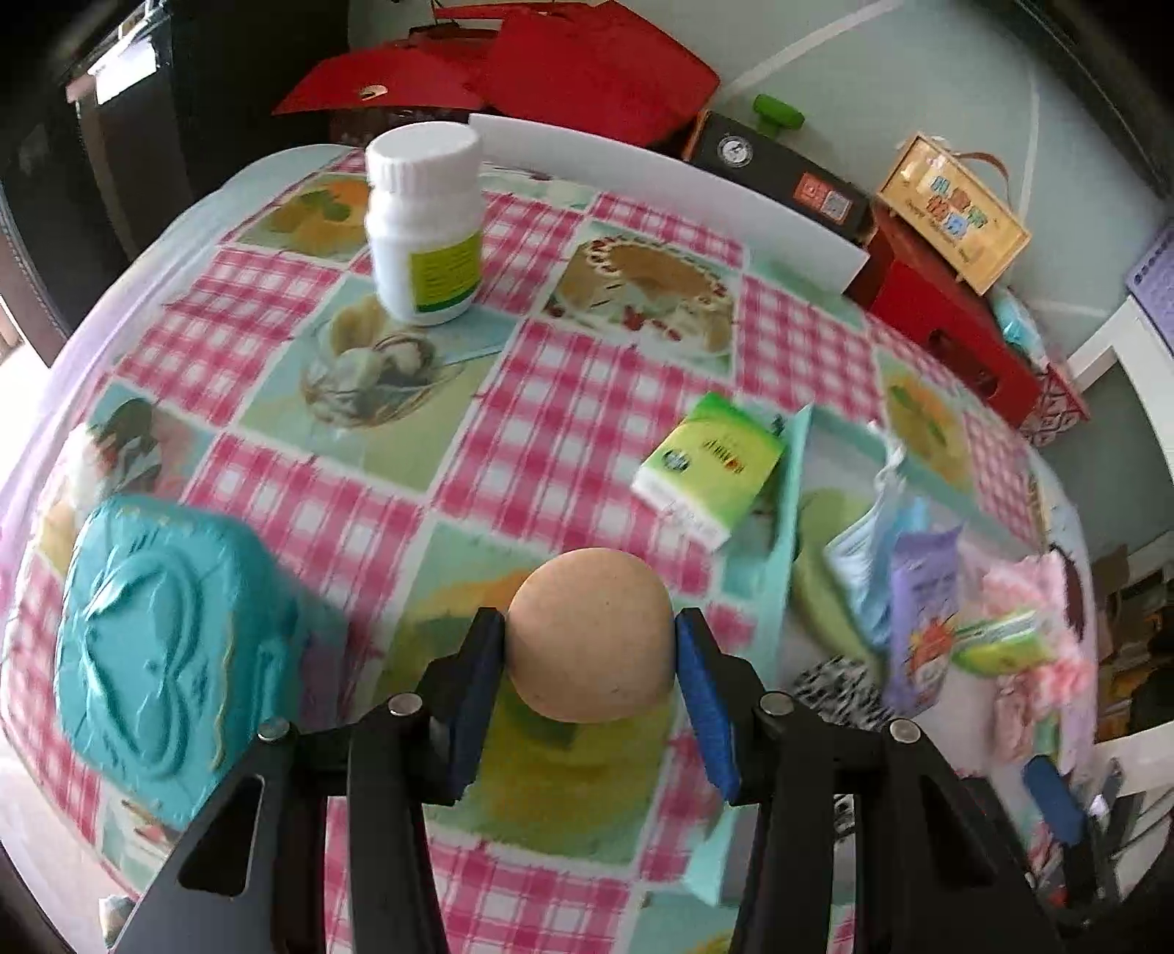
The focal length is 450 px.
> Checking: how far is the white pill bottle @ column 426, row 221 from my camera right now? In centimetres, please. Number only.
15.6
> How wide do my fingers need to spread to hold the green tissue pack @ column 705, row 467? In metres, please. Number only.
0.046
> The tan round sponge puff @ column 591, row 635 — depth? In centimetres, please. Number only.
10.8
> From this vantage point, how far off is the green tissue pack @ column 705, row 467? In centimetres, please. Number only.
18.2
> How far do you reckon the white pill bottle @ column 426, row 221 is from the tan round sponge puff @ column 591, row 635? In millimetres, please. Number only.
176
